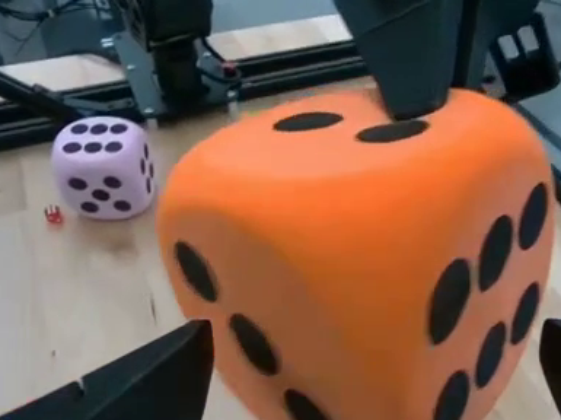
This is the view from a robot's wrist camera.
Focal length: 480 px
> gripper pushed 0.2 meters where it points... still short of the pale pink die? True or false?
true
> Is the pale pink die found on the right side of the jaws from the camera's view? True or false?
false
